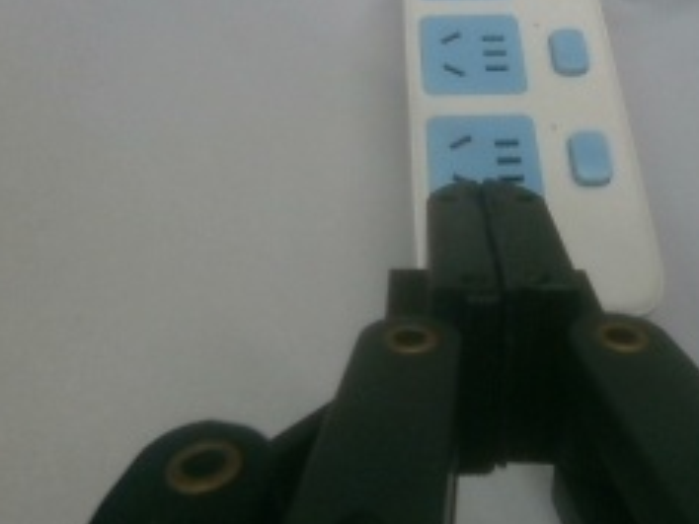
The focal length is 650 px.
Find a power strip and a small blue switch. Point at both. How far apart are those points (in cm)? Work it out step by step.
Power strip: pixel (516, 102), depth ≈ 20.9 cm
Small blue switch: pixel (587, 143), depth ≈ 20.0 cm
Difference in the image plane ≈ 2.5 cm
Depth difference = 20.9 − 20.0 = 0.9 cm
Distance = √(difference in the image plane² + depth difference²) = √(2.5² + 0.9²) = 2.7 cm
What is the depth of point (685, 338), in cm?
20.6
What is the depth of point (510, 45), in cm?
22.0
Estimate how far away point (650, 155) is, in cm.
23.8
